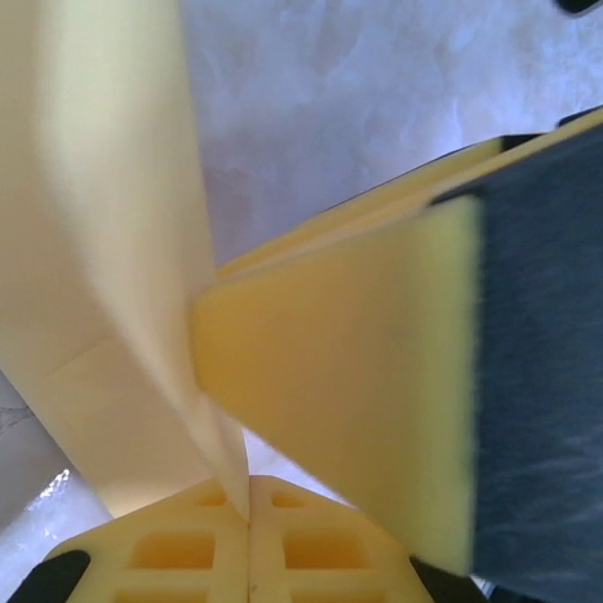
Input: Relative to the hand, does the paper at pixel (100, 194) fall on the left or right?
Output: Left!
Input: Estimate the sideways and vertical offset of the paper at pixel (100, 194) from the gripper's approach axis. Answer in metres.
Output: Move 0.030 metres left and 0.049 metres up.
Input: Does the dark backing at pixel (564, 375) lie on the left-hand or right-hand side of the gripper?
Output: I'm going with right.
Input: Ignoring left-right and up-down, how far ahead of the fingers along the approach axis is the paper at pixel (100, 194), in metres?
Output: 0.032 metres ahead.
